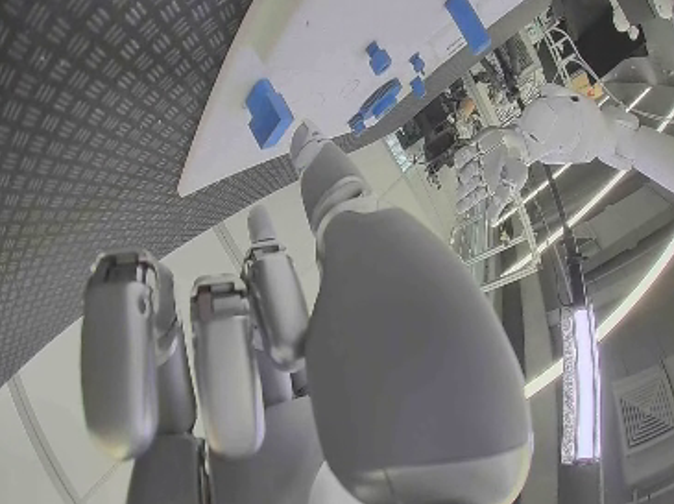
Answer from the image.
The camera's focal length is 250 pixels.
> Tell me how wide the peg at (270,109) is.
About 2.2 cm.
